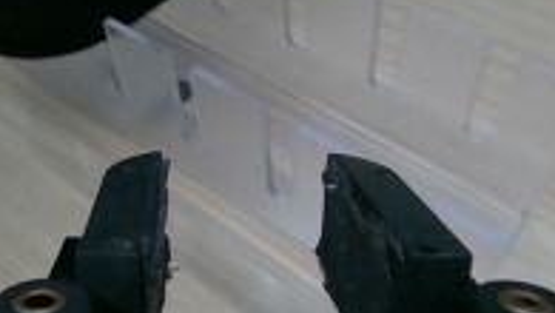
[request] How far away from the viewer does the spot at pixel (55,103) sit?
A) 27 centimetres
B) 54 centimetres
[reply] A
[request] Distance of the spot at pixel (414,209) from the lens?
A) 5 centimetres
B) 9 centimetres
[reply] B
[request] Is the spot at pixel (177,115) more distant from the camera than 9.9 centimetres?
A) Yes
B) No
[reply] A
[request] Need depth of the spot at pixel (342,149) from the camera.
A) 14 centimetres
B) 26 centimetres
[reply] B
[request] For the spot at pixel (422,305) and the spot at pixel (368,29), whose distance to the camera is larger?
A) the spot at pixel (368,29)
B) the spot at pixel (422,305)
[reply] A
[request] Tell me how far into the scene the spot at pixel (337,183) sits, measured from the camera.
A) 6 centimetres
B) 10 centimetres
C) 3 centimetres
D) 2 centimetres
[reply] B
